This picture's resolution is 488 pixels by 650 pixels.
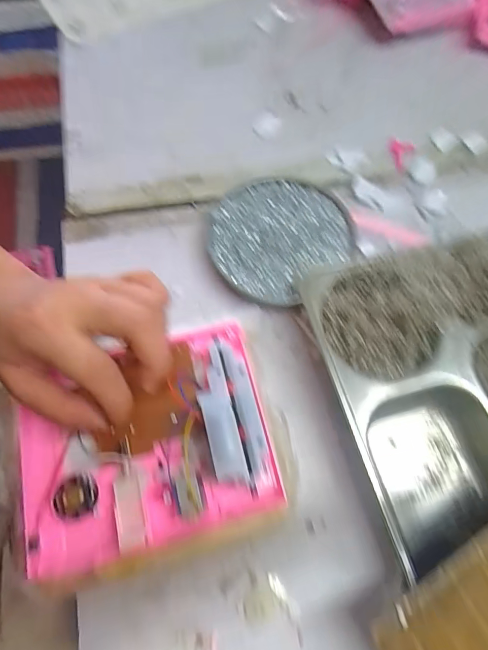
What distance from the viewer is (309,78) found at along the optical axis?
1.491 ft

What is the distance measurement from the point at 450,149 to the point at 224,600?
47.9 centimetres

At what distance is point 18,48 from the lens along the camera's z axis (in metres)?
0.95

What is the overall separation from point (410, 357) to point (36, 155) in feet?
4.35

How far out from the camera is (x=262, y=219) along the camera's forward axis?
1.195ft

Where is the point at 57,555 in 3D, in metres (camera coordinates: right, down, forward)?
(-0.113, 0.140, 0.233)

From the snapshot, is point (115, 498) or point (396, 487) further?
point (396, 487)

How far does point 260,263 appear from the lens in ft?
1.16

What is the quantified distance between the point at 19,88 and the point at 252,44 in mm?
856

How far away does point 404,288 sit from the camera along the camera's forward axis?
302 mm

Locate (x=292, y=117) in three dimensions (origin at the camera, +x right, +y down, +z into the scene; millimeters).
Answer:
(54, -233, 430)

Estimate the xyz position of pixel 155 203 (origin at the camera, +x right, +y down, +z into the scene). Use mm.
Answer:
(-88, -122, 383)

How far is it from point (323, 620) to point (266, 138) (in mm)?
436

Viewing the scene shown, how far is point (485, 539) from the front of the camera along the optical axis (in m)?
0.23

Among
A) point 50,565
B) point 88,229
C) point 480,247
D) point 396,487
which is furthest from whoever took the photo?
point 88,229

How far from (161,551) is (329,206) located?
12.50 inches

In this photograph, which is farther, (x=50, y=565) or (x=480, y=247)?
(x=480, y=247)

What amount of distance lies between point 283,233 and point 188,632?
319mm

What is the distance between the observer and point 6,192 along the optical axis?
128.8 cm

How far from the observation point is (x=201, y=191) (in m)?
0.38

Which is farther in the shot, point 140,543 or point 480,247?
point 480,247

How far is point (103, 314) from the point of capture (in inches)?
8.30

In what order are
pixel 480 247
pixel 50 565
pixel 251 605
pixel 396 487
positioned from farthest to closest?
pixel 480 247 → pixel 396 487 → pixel 251 605 → pixel 50 565
